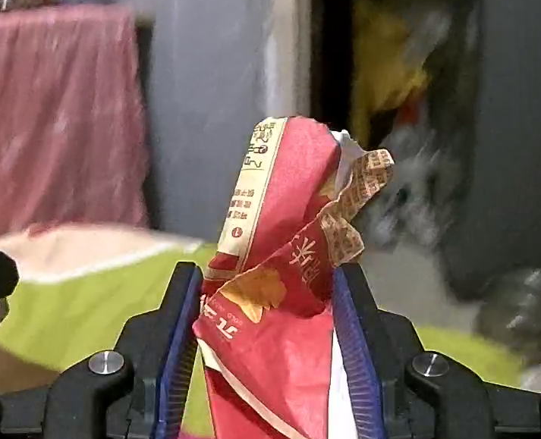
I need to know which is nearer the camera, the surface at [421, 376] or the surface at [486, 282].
the surface at [421, 376]
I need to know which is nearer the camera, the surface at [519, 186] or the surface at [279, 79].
the surface at [279, 79]
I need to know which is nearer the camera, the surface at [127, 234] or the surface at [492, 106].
the surface at [127, 234]
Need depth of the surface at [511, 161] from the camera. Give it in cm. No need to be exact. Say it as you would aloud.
ninety-seven centimetres
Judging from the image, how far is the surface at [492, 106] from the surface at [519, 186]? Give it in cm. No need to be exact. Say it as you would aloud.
twenty centimetres
